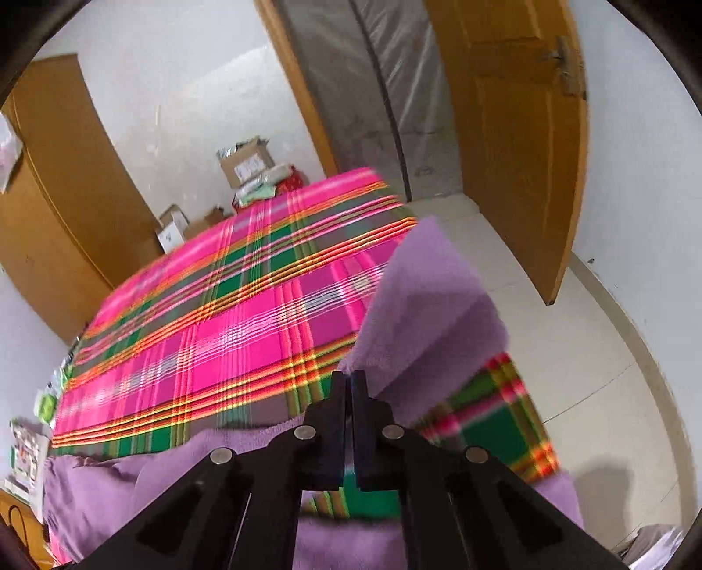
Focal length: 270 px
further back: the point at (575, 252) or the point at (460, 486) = the point at (575, 252)
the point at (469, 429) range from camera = 5.7 inches
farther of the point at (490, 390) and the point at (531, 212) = the point at (531, 212)
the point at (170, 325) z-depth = 12.7 inches
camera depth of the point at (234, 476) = 2.4 inches
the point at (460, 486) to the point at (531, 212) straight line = 45.3 inches
